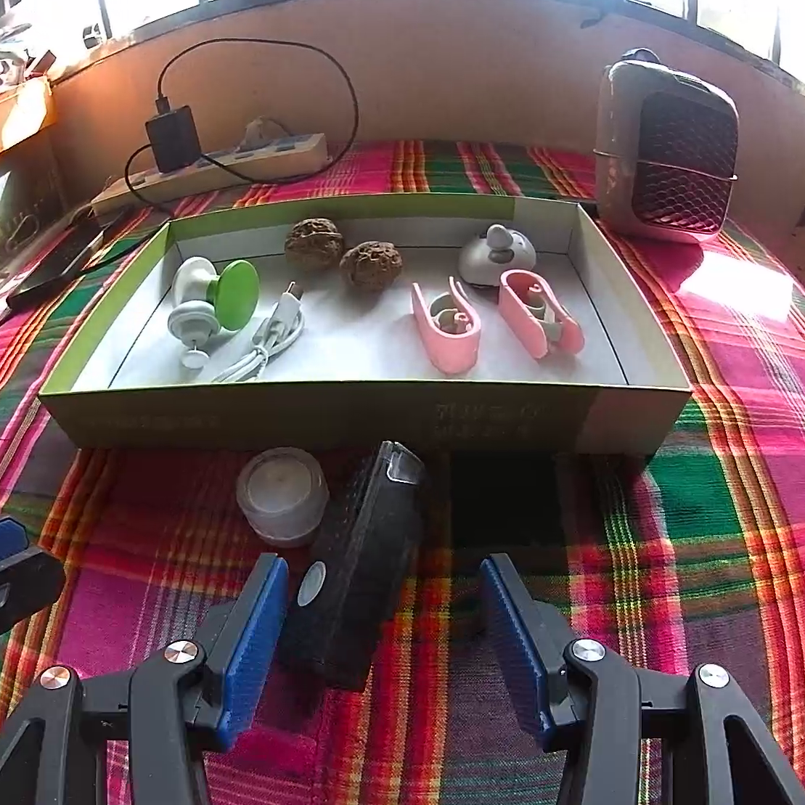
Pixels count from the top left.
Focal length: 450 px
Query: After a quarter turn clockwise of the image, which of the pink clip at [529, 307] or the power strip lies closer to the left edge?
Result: the pink clip
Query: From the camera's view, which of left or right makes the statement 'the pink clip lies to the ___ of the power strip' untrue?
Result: left
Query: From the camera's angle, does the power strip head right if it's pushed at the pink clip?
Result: yes
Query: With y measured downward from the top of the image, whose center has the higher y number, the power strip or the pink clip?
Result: the pink clip
